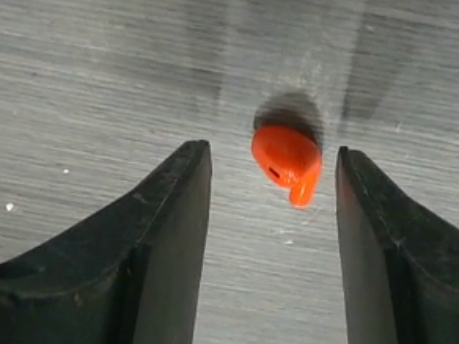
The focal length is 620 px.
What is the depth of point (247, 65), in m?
0.14
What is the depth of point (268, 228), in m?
0.19
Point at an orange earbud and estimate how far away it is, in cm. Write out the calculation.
Location: (286, 154)
Opposite edges: (261, 126), (314, 186)
Apparent size = √((314 − 261)² + (186 − 126)²) = 80 px
Actual size ≈ 2.1 cm
Depth = focal length × actual size ÷ apparent size = 620 × 2.1 ÷ 80 = 16.3 cm
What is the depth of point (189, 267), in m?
0.12
